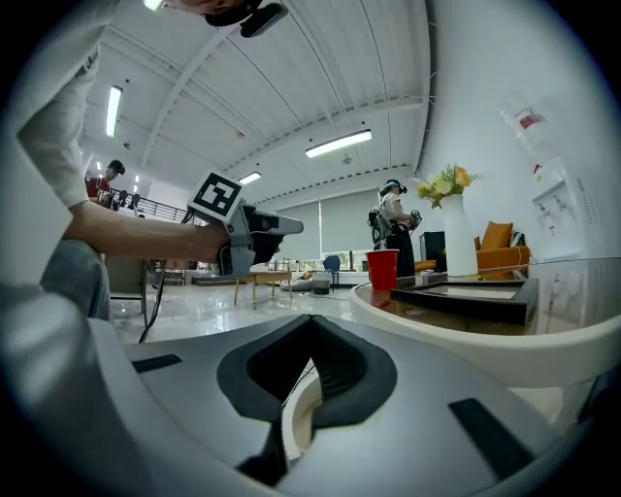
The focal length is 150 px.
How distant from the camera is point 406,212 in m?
3.101

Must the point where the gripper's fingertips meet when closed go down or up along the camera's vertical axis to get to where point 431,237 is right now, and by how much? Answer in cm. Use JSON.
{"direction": "up", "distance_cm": 15.5}

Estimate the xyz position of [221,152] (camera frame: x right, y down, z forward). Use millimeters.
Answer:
(-1968, -1948, 2564)

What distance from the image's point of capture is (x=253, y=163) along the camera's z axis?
2.845m

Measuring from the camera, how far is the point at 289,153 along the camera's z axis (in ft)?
9.284

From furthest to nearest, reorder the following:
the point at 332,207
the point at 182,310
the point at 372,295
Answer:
1. the point at 332,207
2. the point at 182,310
3. the point at 372,295

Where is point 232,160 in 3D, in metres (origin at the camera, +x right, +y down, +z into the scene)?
(-1.859, -1.904, 2.871)

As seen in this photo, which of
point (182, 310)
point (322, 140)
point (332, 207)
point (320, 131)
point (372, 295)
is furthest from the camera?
point (332, 207)

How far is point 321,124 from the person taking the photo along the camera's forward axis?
2.036m

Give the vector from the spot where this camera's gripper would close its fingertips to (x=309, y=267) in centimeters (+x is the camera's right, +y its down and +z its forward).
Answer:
(-10.5, 64.8, 406.0)

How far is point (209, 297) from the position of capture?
2030mm

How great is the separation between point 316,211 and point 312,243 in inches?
38.04

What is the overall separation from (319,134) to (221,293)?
347.0 centimetres

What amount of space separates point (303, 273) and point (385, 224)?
2.768 m

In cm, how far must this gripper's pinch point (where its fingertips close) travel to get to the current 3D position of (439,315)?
12.3

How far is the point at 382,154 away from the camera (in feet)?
9.147

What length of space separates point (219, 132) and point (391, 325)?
336.9cm

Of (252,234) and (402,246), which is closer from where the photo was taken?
(252,234)

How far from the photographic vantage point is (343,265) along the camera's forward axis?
3753 mm

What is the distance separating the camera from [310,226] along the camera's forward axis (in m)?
4.300

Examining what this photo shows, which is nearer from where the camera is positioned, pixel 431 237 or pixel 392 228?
pixel 392 228

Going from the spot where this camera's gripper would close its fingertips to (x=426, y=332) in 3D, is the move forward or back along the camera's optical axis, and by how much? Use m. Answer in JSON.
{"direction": "back", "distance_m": 0.032}

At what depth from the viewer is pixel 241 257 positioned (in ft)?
0.677

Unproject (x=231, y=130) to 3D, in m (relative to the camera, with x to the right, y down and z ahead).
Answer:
(-1.474, -2.037, 2.058)

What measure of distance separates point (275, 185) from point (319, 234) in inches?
77.05

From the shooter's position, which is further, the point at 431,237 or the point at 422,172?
the point at 422,172

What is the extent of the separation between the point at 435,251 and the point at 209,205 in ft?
9.832
